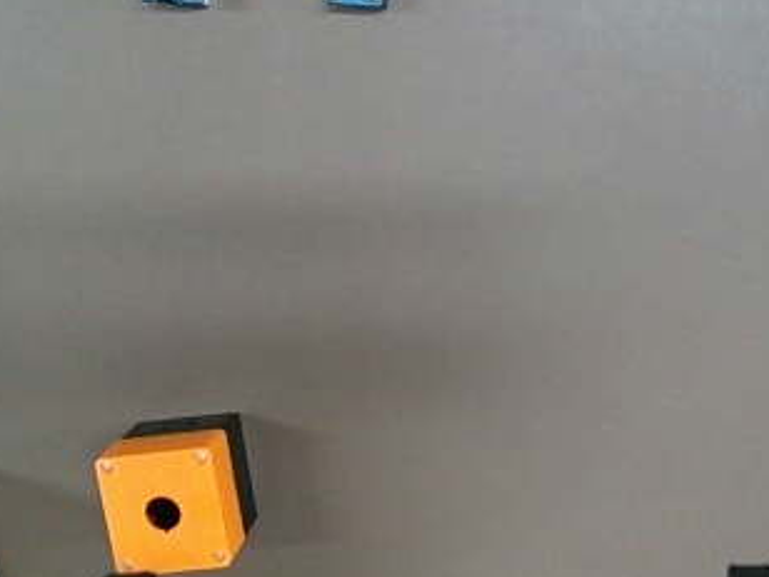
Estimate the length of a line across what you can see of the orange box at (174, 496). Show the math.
Actual size: about 8.5 cm
Edge pixels: (104, 508), (247, 484)
Size in pixels = sqrt((247 - 104)^2 + (508 - 484)^2) = 145 px
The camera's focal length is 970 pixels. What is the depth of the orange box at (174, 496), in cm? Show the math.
Distance from the camera = focal length * actual size / size in pixels = 970 * 8.5 / 145 = 56.9 cm
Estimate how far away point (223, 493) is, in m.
0.591
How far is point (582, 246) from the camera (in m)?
0.618
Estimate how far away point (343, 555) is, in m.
0.659
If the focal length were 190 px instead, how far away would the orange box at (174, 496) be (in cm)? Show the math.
Distance from the camera = focal length * actual size / size in pixels = 190 * 8.5 / 145 = 11.1 cm
